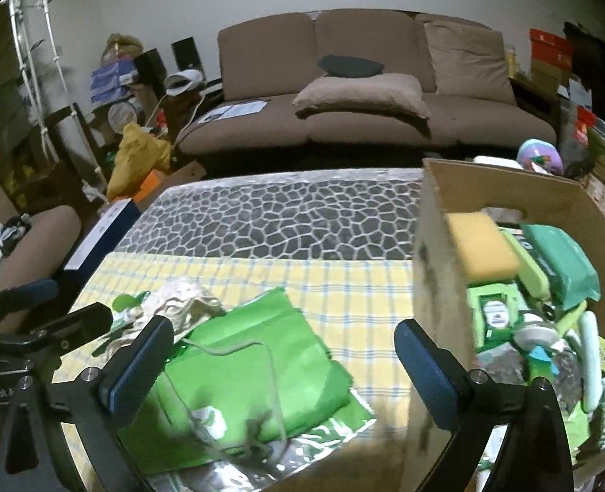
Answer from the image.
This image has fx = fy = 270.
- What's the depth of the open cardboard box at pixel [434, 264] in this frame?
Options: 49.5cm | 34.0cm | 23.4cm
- 23.4cm
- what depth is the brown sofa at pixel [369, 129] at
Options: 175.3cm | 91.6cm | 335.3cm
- 91.6cm
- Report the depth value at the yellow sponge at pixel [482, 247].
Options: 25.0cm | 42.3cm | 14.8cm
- 25.0cm
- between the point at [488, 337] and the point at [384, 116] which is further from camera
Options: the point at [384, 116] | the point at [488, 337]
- the point at [384, 116]
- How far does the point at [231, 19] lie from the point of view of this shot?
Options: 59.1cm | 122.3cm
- 122.3cm
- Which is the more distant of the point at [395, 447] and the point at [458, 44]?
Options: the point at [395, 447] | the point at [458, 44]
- the point at [458, 44]
